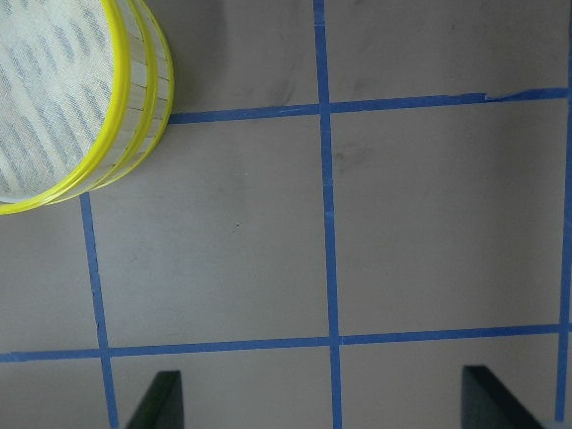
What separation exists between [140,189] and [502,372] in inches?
16.46

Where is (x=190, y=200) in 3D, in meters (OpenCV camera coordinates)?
(-0.095, -0.014, 0.455)

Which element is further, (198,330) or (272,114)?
(198,330)

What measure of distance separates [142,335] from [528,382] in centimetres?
41.0

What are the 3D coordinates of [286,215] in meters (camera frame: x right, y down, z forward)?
(0.001, 0.001, 0.456)

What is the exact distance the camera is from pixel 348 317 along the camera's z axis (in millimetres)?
474

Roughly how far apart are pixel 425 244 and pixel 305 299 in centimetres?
13.3

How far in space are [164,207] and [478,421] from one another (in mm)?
375

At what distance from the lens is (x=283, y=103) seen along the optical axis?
43.6cm

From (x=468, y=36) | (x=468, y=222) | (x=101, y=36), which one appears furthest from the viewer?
(x=468, y=222)

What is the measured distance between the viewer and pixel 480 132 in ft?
1.432

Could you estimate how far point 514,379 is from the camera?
0.483 meters

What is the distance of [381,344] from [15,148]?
0.384m

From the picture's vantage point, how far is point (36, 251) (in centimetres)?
47.0

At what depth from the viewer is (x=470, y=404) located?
13.9cm

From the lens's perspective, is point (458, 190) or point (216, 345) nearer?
point (458, 190)

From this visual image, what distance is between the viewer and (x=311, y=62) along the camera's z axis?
0.428m

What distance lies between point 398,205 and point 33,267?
37.7 centimetres

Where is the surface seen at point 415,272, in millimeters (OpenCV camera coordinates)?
(131, 59, 464)

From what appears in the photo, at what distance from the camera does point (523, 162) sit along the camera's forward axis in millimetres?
441

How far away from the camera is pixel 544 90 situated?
0.428 meters

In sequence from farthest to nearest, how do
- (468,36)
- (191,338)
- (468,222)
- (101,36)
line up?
(191,338) > (468,222) > (468,36) > (101,36)

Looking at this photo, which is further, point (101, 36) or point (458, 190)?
point (458, 190)
